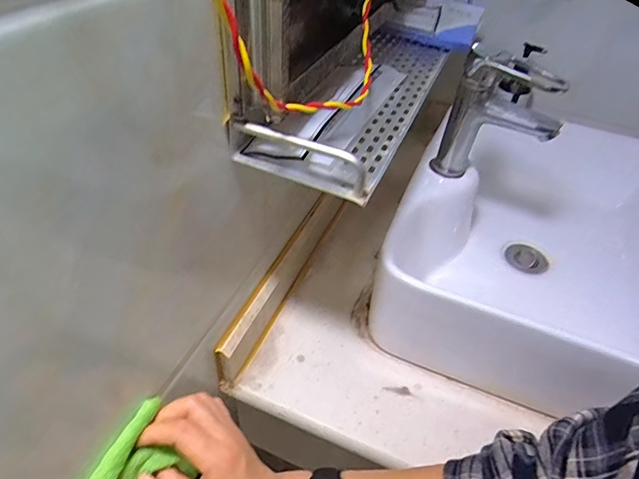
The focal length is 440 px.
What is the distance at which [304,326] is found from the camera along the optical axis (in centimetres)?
55.5

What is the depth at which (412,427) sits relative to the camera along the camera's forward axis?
1.529 ft

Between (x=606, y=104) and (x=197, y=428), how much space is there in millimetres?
742

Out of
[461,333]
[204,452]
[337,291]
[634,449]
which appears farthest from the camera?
[337,291]

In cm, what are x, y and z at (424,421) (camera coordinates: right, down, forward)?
(11.3, 19.6, 47.1)

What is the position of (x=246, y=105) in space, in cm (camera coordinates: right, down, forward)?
(-5.5, -10.1, 33.0)

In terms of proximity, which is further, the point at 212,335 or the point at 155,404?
the point at 212,335

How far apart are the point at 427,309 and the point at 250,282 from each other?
0.193 m

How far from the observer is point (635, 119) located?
0.739 metres

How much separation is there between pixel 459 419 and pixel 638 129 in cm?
64.0

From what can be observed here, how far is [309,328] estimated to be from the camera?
55.3 centimetres

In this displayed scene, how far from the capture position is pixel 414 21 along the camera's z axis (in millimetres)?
629

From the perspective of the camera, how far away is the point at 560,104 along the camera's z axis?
2.342ft

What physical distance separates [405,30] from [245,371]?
1.649 feet

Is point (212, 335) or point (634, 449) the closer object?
point (634, 449)

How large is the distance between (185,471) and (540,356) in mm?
338

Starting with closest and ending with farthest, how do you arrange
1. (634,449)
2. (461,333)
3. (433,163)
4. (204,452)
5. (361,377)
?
(634,449), (204,452), (461,333), (361,377), (433,163)

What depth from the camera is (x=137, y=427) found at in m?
0.332

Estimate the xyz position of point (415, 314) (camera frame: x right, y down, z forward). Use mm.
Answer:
(103, 81, 473)

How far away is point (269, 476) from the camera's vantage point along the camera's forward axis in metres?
0.354

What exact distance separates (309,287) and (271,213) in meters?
0.225

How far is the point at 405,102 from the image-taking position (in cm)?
48.1

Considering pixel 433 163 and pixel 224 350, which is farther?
pixel 433 163
